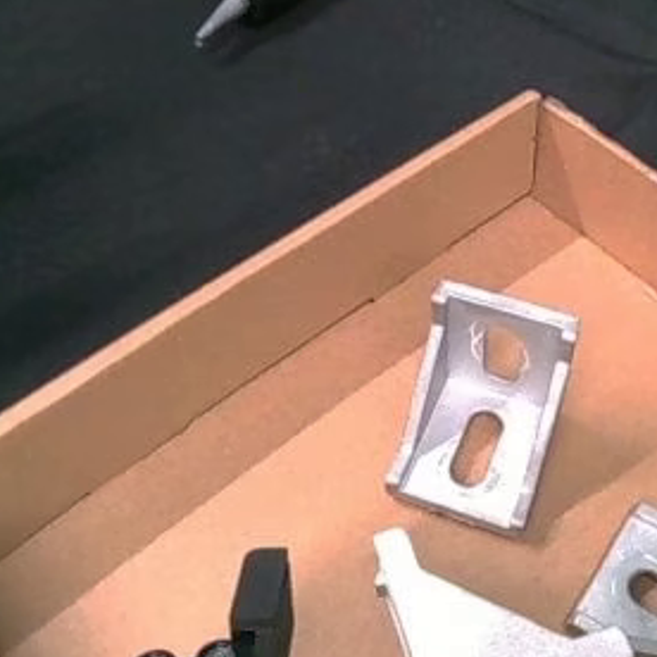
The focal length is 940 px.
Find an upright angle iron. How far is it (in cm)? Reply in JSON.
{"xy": [479, 408], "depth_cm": 24.2}
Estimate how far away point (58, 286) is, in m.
0.28
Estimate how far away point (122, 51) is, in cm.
35.5
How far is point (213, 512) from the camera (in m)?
0.23
